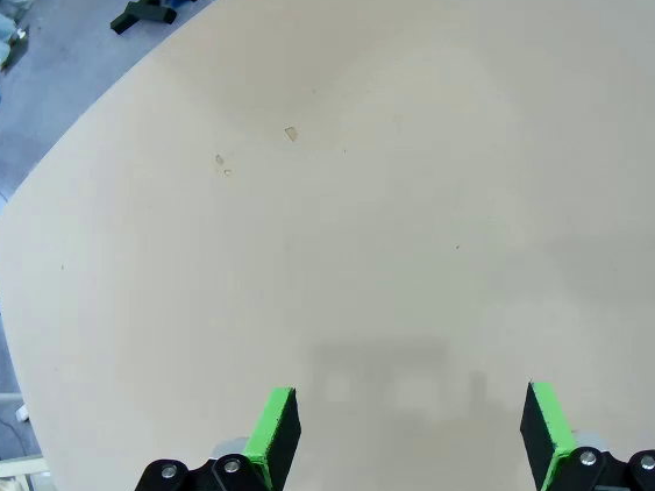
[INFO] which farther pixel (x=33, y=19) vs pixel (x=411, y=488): pixel (x=33, y=19)
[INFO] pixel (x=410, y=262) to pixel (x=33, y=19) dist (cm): 337
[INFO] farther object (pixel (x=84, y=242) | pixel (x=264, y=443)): pixel (x=84, y=242)
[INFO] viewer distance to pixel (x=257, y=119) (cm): 29
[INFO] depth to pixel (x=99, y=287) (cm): 31
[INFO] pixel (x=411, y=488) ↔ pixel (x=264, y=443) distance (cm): 16
